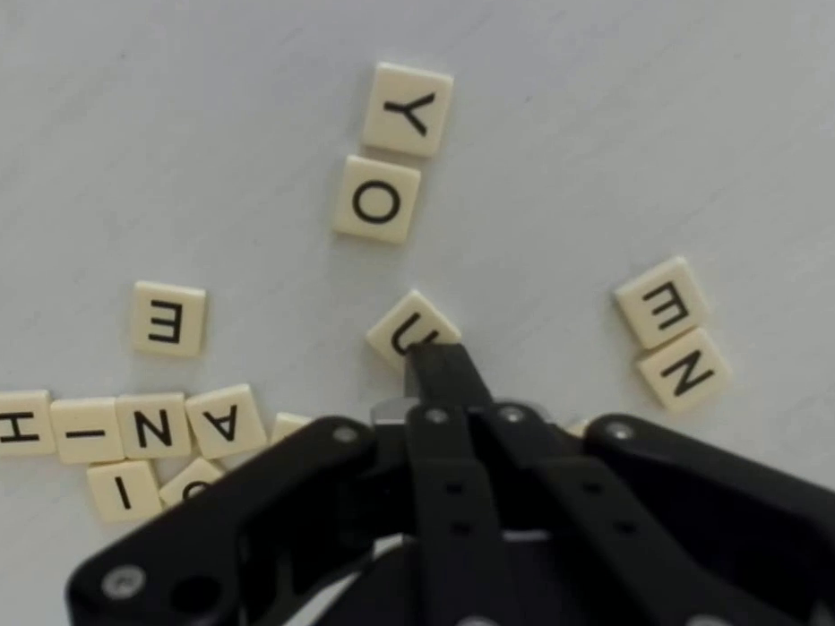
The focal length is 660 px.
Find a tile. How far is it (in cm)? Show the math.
Position in the image: (662, 304)
Endpoints: (628, 321), (697, 285)
Apparent size = sqrt((697 - 628)^2 + (321 - 285)^2) = 78 px
Real size ≈ 1.9 cm
Depth = focal length * real size / apparent size = 660 * 1.9 / 78 = 16.1 cm
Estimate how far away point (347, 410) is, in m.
0.181
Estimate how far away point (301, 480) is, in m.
0.106
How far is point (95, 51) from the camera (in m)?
0.154
